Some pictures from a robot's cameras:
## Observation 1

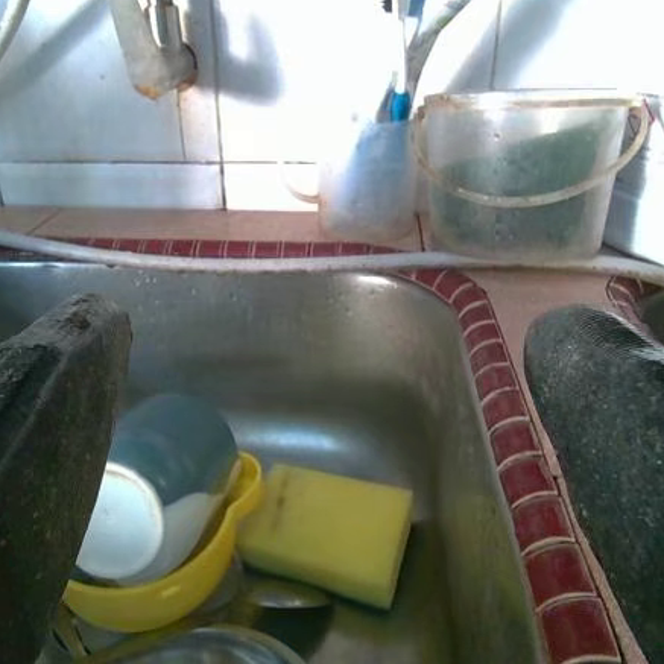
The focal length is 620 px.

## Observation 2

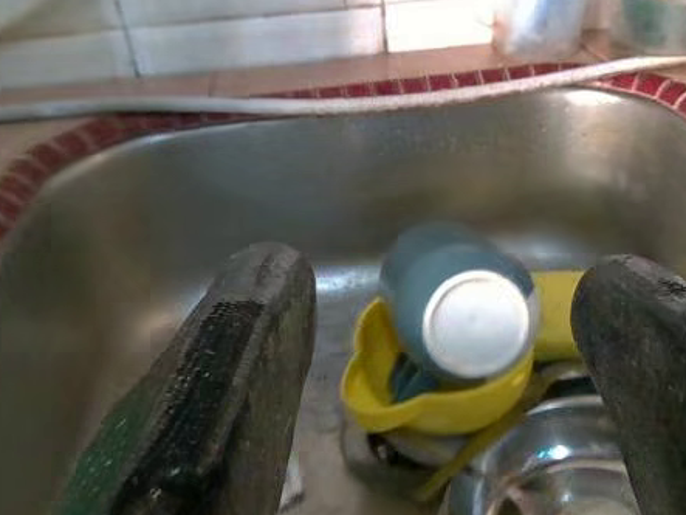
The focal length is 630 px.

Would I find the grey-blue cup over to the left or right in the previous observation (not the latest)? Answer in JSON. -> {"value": "left"}
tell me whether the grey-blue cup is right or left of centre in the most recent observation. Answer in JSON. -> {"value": "right"}
